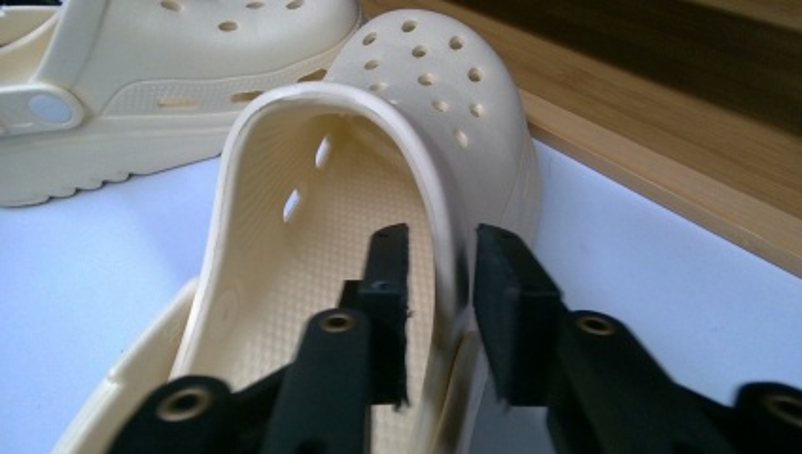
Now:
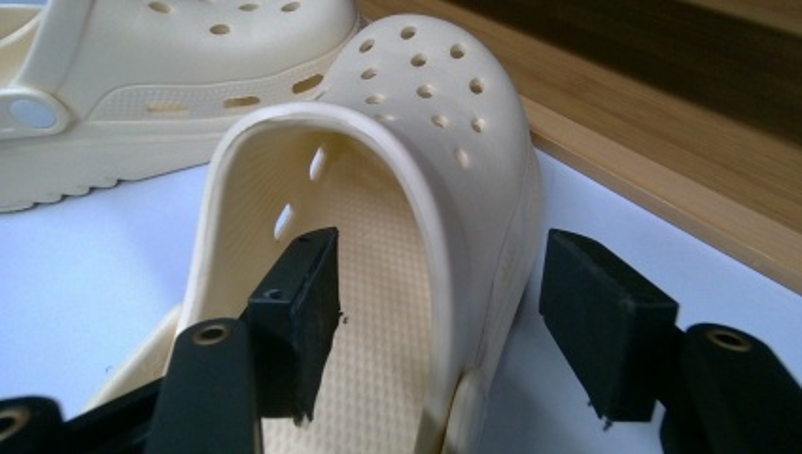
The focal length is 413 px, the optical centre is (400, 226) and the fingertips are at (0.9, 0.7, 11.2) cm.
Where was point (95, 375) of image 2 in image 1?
[111, 357]
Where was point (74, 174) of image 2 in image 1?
[87, 169]
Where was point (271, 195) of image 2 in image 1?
[281, 177]
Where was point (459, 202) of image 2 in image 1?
[459, 175]
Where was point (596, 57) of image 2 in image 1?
[590, 51]
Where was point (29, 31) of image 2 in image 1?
[47, 29]
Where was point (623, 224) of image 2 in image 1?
[615, 207]
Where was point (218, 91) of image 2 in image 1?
[226, 86]
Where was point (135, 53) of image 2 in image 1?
[147, 50]
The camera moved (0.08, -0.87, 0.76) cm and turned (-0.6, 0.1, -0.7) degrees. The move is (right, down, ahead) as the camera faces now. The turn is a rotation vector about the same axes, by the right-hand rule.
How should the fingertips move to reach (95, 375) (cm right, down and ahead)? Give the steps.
Match in image 1: (111, 357)
Lens distortion: small
With the camera's turn undone = (111, 357) rotated by (0.6, -0.1, 0.7) degrees = (109, 349)
Shift in y = 349 - 375 = -26 px
Pixels from centre = 349 - 226 = 123 px
Depth = (focal length * move down - pixels from centre * move ahead) / shift = (413 * (-0.87) - 123 * 0.76) / (-26) = (-359.31 - 93.48) / (-26) = -452.79 / (-26) = 17.4 cm
Right of the camera ≈ -13.0 cm
Down from the camera ≈ 6.4 cm
Offset = (right, down, depth) - fingertips = (-13.0, 6.4, 17.4) - (0.9, 0.7, 11.2) = (-13.9, 5.7, 6.2) cm
Between the fingers? no
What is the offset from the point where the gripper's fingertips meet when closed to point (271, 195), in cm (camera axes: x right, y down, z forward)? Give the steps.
Match in image 1: (281, 177)
Lens distortion: small
With the camera's turn undone = (281, 177) rotated by (0.6, -0.1, 0.7) degrees = (281, 171)
Shift in y = 171 - 195 = -24 px
Pixels from centre = 171 - 226 = -55 px
Depth = (focal length * move down - pixels from centre * move ahead) / shift = (413 * (-0.87) - (-55) * 0.76) / (-24) = (-359.31 - (-41.8)) / (-24) = -317.51 / (-24) = 13.2 cm
Right of the camera = (x - centre x) * depth / focal length = (271 - 400) * 13.2 / 413 = -4.1 cm
Down from the camera = (y - centre y) * depth / focal length = (195 - 226) * 13.2 / 413 = -1.0 cm
Offset = (right, down, depth) - fingertips = (-4.1, -1.0, 13.2) - (0.9, 0.7, 11.2) = (-5.0, -1.7, 2.0) cm
Between the fingers? no
